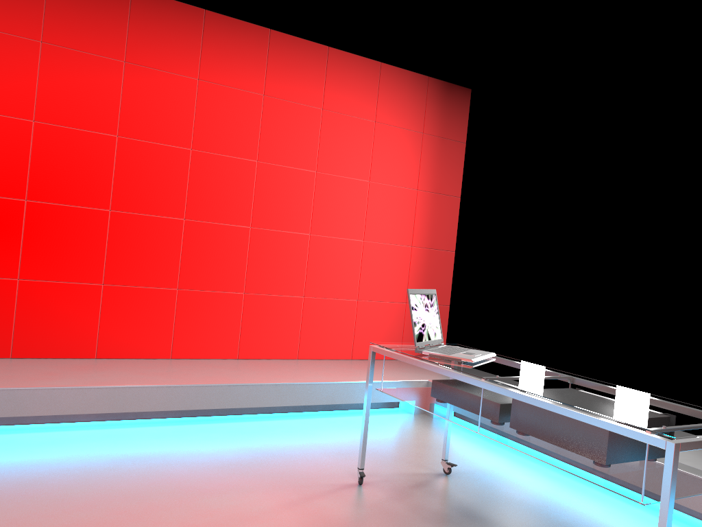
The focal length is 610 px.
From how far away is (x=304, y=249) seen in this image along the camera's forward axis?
4812mm

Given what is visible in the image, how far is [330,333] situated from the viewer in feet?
16.3

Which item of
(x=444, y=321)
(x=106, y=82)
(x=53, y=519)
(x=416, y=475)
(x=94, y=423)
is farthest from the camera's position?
(x=444, y=321)

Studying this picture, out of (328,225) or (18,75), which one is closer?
(18,75)

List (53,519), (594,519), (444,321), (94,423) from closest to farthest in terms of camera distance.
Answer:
(53,519), (594,519), (94,423), (444,321)

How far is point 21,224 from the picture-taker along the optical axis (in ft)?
12.5

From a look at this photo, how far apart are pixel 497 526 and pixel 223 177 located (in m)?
2.99

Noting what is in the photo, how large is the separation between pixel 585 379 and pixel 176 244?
292 centimetres

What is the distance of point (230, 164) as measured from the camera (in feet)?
14.7

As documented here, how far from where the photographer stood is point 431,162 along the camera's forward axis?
5399 mm

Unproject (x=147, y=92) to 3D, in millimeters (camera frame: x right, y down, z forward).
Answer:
(-1389, -1169, 4156)

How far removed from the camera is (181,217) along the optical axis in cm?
432

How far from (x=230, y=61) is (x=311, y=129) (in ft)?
2.59

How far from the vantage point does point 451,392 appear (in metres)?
2.65

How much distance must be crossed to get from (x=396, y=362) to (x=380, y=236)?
1083mm

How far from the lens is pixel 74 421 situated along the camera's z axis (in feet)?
11.4

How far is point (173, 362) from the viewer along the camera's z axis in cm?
422

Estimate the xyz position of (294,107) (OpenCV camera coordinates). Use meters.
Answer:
(-0.44, -1.21, 4.71)

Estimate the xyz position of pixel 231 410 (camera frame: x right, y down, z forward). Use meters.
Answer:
(-0.78, 0.95, 3.95)

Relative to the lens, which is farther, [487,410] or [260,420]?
[260,420]

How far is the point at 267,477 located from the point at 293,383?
3.44 feet

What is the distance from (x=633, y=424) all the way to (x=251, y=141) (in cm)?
349
